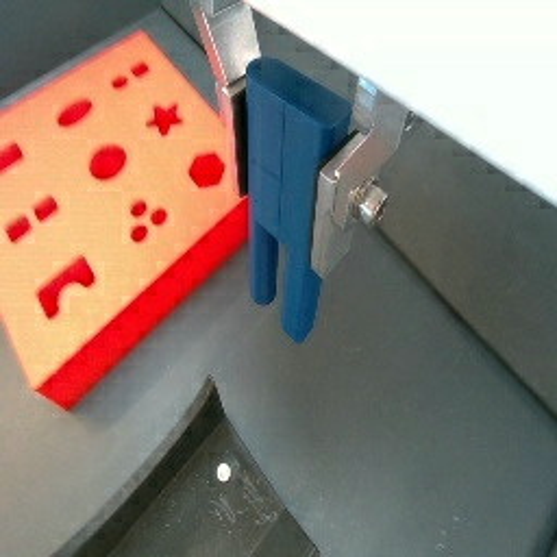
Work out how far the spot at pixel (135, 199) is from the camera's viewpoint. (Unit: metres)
0.305 metres.
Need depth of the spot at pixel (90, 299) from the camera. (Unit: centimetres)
26.7 centimetres.
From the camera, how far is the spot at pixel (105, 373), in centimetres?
29.4 centimetres.
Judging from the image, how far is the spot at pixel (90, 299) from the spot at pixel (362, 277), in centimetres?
24.4 centimetres.
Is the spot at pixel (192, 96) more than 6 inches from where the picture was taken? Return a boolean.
True
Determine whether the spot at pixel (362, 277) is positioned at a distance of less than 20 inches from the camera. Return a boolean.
True
